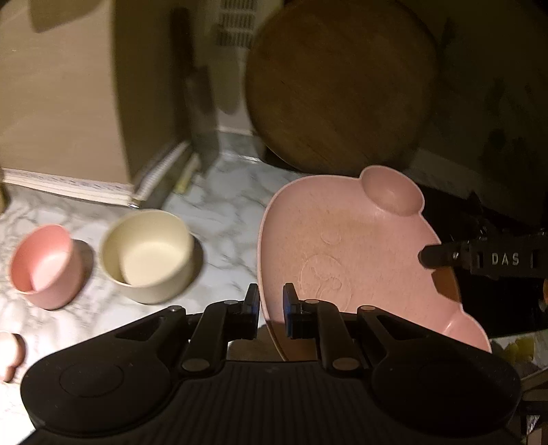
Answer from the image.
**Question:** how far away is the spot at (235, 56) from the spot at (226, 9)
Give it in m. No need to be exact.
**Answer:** A straight line from the spot at (226, 9) to the spot at (235, 56) would be 0.10 m long.

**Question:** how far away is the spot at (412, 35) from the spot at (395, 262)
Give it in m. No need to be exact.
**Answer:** A straight line from the spot at (395, 262) to the spot at (412, 35) would be 0.39 m long.

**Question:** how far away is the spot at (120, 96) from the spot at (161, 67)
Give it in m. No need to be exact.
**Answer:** A straight line from the spot at (161, 67) to the spot at (120, 96) would be 0.10 m long.

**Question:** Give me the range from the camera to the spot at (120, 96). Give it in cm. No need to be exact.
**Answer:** Along the camera's viewing axis, the spot at (120, 96) is 22 cm out.

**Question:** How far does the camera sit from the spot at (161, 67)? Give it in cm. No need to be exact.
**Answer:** The z-distance from the camera to the spot at (161, 67) is 28 cm.

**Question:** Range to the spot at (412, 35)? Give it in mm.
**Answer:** The spot at (412, 35) sits 292 mm from the camera.

